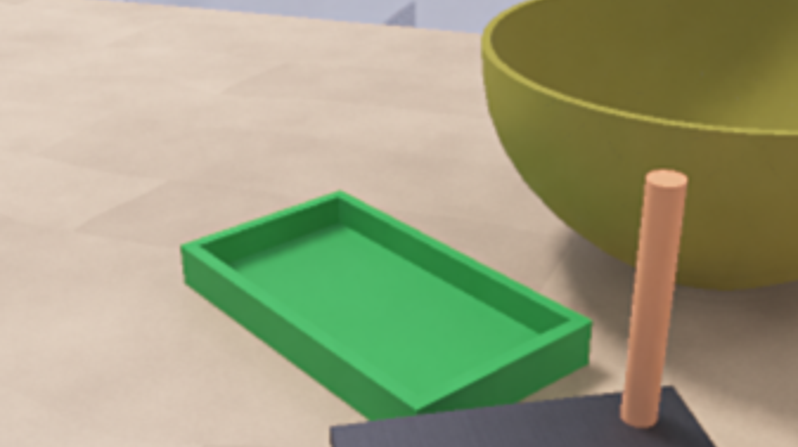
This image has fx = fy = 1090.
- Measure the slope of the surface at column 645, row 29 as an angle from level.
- 78 degrees
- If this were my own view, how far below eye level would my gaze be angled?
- 26 degrees
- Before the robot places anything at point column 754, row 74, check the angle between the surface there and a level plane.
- 62 degrees
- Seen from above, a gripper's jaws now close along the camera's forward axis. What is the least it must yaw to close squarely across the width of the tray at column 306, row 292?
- 50 degrees
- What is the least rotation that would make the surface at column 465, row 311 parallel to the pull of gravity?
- 89 degrees
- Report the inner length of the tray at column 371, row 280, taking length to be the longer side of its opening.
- 8.5 cm
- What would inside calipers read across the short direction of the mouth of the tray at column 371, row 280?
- 4.4 cm
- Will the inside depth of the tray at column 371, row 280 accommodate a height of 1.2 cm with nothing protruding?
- no
